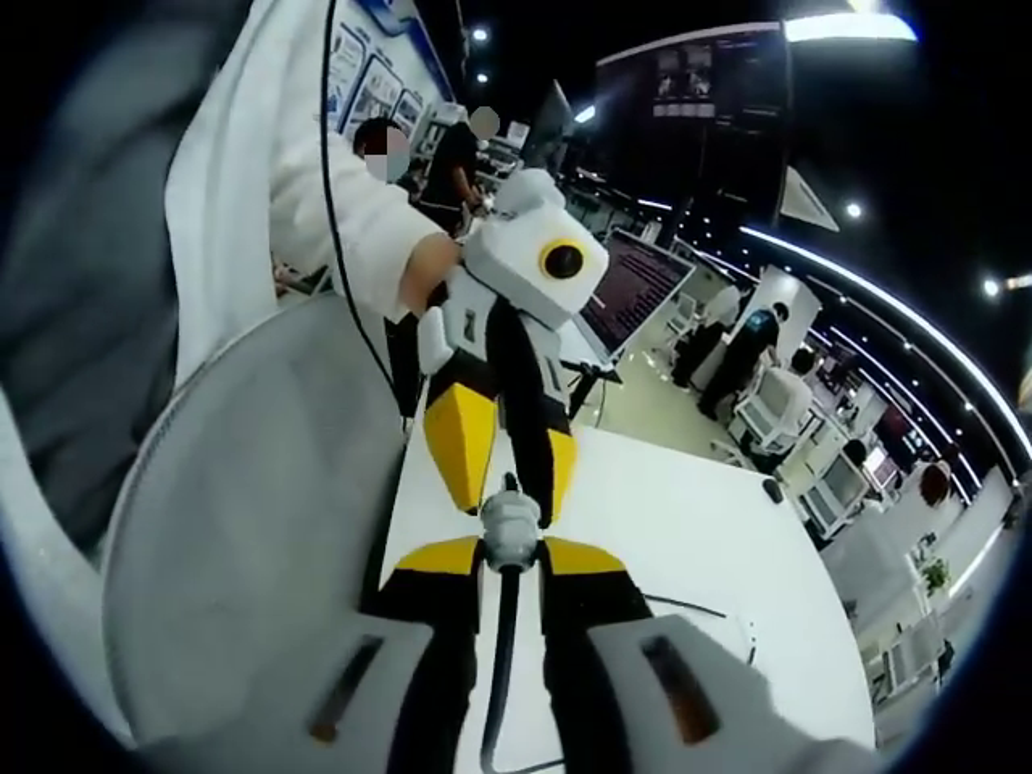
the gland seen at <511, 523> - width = 2 cm
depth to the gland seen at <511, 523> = 12 cm
